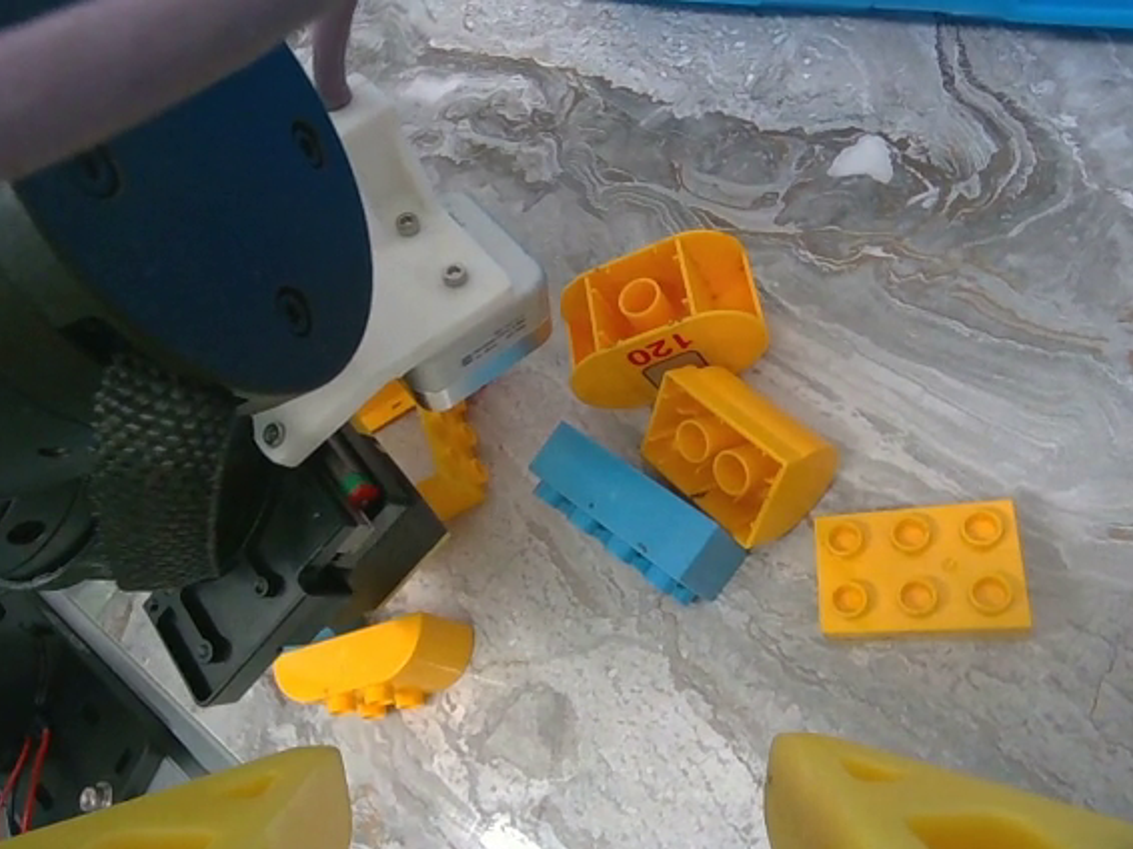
[request] With only rightward moves allowed in the camera's view, which of the orange-yellow block at pixel (915, 569) or the light blue block at pixel (605, 495) should be moved to close the gap between them?
(A) the light blue block
(B) the orange-yellow block
[reply] A
[request] Which object has less sideways clearance from the picture's left border, the light blue block at pixel (605, 495) or the orange-yellow block at pixel (915, 569)?
(A) the orange-yellow block
(B) the light blue block
[reply] B
